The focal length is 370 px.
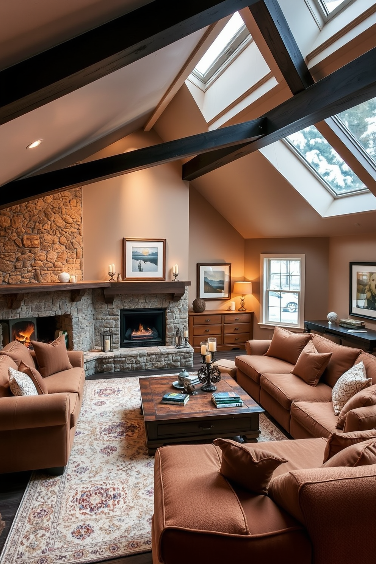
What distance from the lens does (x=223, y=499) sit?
1816mm

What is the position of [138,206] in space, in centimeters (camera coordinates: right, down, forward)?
(-84, -126, 627)

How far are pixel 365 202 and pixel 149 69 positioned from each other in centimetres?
327

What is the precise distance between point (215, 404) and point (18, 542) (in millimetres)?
1879

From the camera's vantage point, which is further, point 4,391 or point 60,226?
point 60,226

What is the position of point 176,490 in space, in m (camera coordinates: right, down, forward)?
(-0.06, 1.08, 1.93)

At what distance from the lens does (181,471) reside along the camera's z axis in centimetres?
215

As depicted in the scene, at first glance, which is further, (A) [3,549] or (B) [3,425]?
(B) [3,425]

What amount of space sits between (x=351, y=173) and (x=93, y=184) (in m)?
3.88

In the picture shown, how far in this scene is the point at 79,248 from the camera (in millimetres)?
5996

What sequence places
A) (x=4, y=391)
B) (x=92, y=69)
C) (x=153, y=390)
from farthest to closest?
(x=153, y=390) → (x=4, y=391) → (x=92, y=69)

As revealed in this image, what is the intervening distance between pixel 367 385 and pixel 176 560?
228 centimetres

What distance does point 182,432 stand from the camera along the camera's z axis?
344 centimetres

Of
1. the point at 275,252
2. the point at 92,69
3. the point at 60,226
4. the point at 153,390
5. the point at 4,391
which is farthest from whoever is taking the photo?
the point at 275,252

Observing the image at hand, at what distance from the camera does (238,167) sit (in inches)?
225

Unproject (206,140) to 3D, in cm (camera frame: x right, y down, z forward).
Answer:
(20, -153, 402)

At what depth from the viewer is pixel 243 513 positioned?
1.72m

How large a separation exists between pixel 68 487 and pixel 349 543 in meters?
2.19

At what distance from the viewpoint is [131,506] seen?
2.73 metres

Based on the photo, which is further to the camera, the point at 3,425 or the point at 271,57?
the point at 271,57

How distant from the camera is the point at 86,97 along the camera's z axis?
10.0ft

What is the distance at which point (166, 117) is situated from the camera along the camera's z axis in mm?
5812

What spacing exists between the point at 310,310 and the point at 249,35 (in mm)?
4589
